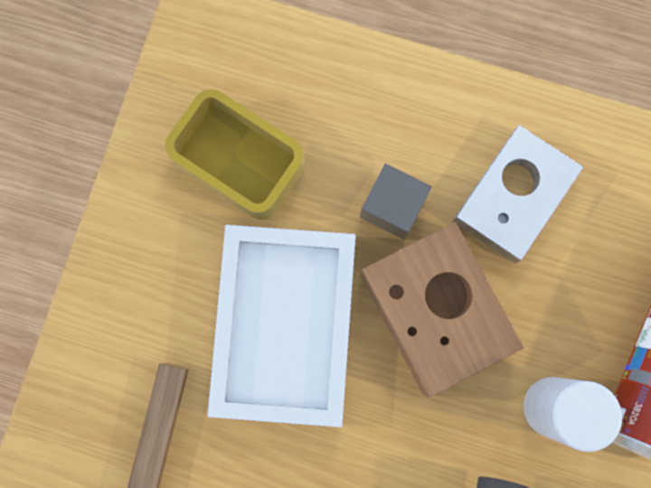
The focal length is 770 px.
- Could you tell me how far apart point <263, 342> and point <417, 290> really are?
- About 9.6 cm
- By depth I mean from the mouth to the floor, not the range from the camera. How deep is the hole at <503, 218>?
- About 0.7 cm
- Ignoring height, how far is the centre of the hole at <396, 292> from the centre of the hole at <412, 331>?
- About 2.4 cm
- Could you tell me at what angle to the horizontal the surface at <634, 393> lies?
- About 61 deg
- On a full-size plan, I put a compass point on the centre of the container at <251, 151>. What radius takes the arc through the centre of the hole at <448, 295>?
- About 15.0 cm
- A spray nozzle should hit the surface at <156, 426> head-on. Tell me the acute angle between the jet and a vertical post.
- About 0 deg
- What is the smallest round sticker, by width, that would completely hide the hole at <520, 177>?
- About 2.3 cm
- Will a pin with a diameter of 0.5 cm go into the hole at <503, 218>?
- Yes
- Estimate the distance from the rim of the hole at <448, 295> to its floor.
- About 2.1 cm
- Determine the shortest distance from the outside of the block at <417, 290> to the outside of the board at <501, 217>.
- About 0.6 cm
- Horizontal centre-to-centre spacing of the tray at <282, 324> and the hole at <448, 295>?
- About 9.5 cm
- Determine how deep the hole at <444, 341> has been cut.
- About 0.9 cm
